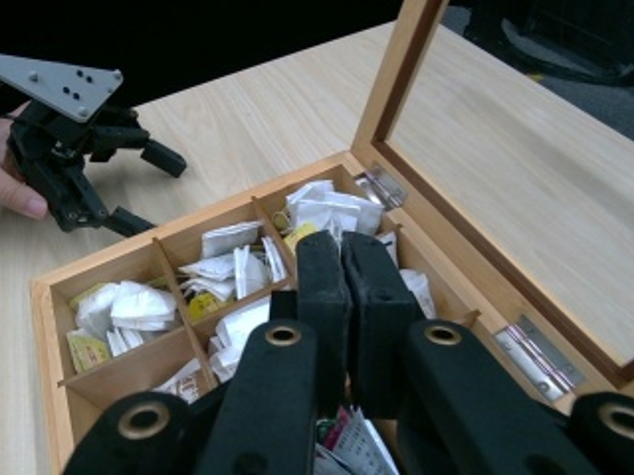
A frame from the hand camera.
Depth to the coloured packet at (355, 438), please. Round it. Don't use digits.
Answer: Twenty centimetres
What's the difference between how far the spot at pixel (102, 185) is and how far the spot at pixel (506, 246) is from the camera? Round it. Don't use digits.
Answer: Eighteen centimetres
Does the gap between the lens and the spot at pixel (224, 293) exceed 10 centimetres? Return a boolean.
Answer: True
